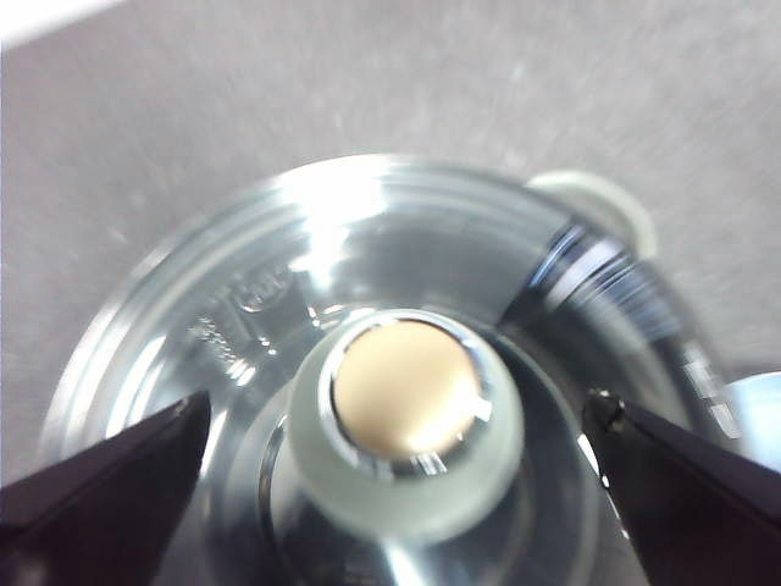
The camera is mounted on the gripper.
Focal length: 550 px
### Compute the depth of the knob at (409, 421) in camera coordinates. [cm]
It's about 14.6 cm away.

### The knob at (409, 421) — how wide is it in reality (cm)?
About 3.9 cm across.

